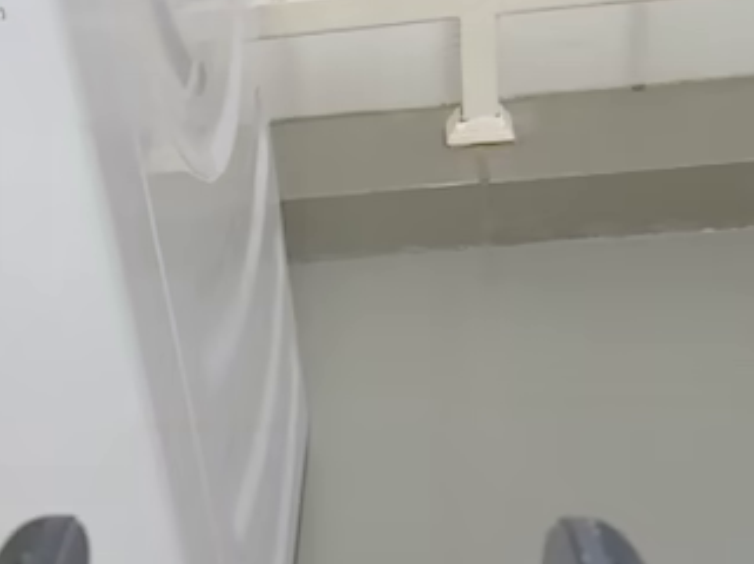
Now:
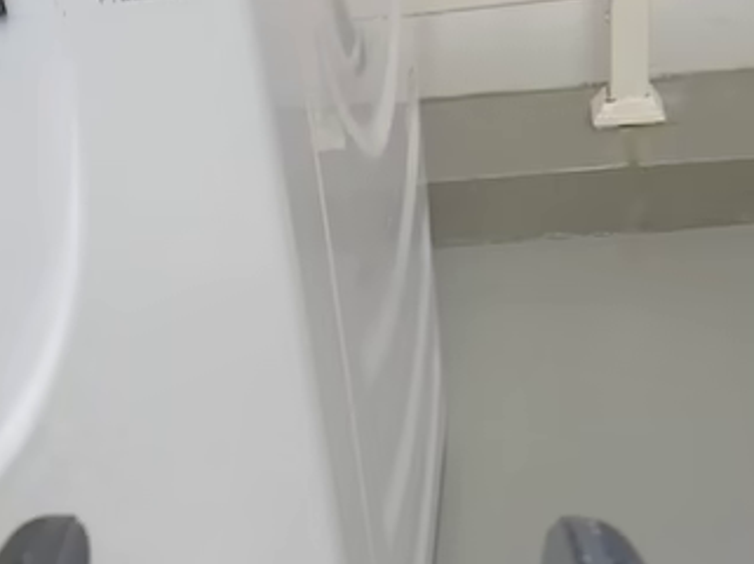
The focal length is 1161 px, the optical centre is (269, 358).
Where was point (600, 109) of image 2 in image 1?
[453, 128]
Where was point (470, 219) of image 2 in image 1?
[327, 235]
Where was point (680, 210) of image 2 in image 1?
[531, 223]
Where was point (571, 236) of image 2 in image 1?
[430, 249]
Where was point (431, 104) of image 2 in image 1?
[286, 124]
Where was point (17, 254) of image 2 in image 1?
out of view
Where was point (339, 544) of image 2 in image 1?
[176, 541]
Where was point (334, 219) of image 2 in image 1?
[163, 232]
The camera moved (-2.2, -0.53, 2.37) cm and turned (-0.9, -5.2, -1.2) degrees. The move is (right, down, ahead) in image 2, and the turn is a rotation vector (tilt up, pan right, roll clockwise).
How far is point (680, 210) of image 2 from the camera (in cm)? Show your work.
Same point in image 1: (531, 223)
Lens distortion: small
With the camera's turn undone = (531, 223) rotated by (0.9, 5.2, 1.2) degrees = (648, 208)
Disparity in x = 648 - 680 = -32 px
Pixels from centre = 648 - 269 = 379 px
Depth = (focal length × move right - pixels from centre × move ahead) / disparity = (1161 × (-2.2) - 379 × 2.37) / (-32) = (-2554.2 - 898.23) / (-32) = -3452.43 / (-32) = 107.9 cm
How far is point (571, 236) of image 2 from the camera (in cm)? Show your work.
Same point in image 1: (430, 249)
Lens distortion: small
With the camera's turn undone = (430, 249) rotated by (0.9, 5.2, 1.2) degrees = (542, 233)
Disparity in x = 542 - 571 = -29 px
Pixels from centre = 542 - 269 = 273 px
Depth = (focal length × move right - pixels from centre × move ahead) / disparity = (1161 × (-2.2) - 273 × 2.37) / (-29) = (-2554.2 - 647.01) / (-29) = -3201.21 / (-29) = 110.4 cm
